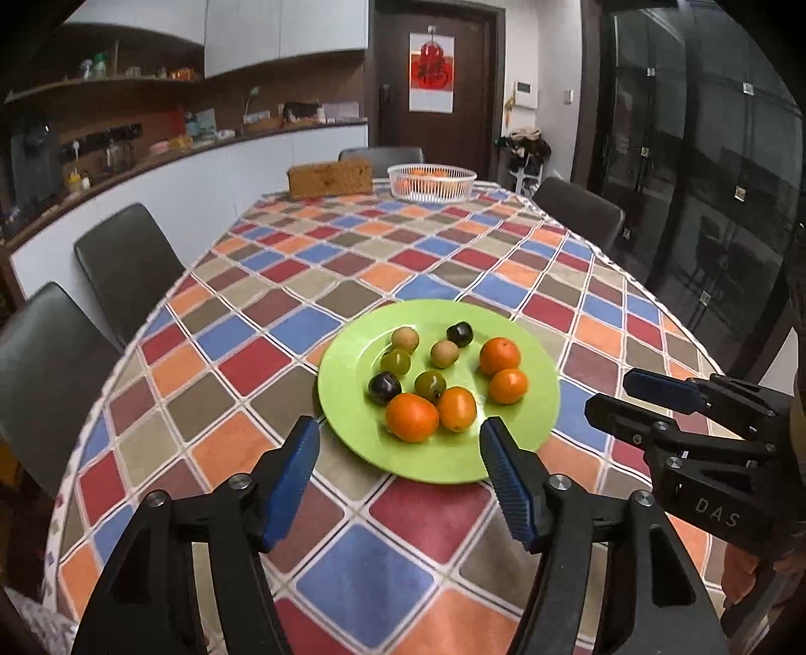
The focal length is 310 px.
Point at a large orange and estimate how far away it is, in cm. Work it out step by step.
Pixel: (412, 419)
Opposite edges: (389, 402), (431, 433)
Size in the image = sqrt((431 - 389)^2 + (433 - 402)^2) = 52 px
Actual size ≈ 3.8 cm
Depth = focal length * actual size / size in the image = 310 * 3.8 / 52 = 22.7 cm
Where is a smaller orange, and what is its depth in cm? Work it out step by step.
Pixel: (510, 383)
Opposite edges: (494, 399), (522, 371)
Size in the image = sqrt((522 - 494)^2 + (399 - 371)^2) = 40 px
Actual size ≈ 3.4 cm
Depth = focal length * actual size / size in the image = 310 * 3.4 / 40 = 26.4 cm
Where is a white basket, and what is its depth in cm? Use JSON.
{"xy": [454, 183], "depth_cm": 77.4}
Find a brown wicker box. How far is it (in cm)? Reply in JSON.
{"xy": [334, 178], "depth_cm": 80.7}
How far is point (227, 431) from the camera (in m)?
0.240
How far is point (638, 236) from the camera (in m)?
1.239
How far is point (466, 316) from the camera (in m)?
0.344
